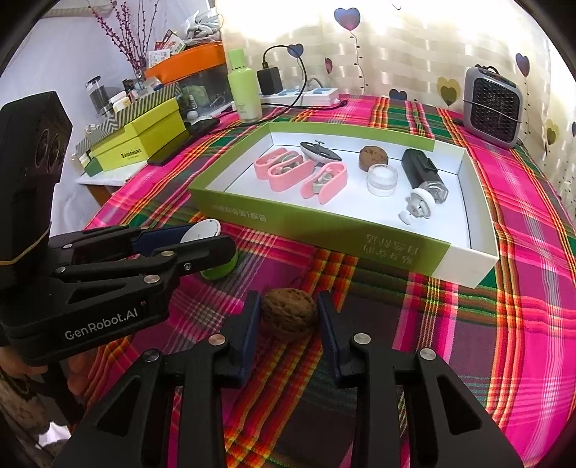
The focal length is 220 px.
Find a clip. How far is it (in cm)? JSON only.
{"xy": [324, 184], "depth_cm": 17.7}
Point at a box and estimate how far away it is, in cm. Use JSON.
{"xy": [453, 246], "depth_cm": 9.5}
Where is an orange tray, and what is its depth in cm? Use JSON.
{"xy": [169, 72], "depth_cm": 41.7}
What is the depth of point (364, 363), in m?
0.07
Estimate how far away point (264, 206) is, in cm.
14.7
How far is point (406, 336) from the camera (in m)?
0.10
